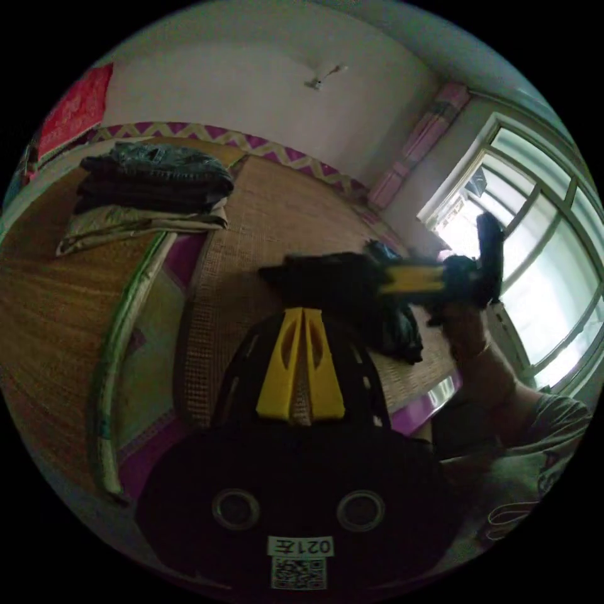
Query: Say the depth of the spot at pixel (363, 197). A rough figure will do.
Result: about 2.0 m
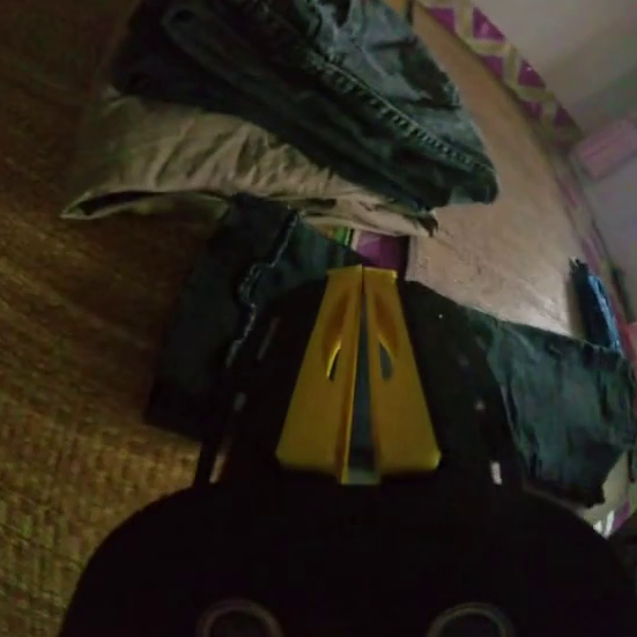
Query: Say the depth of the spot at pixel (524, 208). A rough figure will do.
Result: about 0.8 m
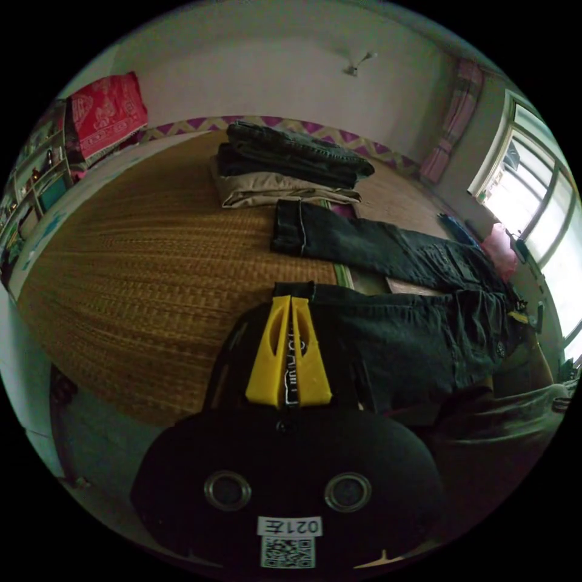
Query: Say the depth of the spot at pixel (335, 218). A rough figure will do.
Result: about 0.4 m
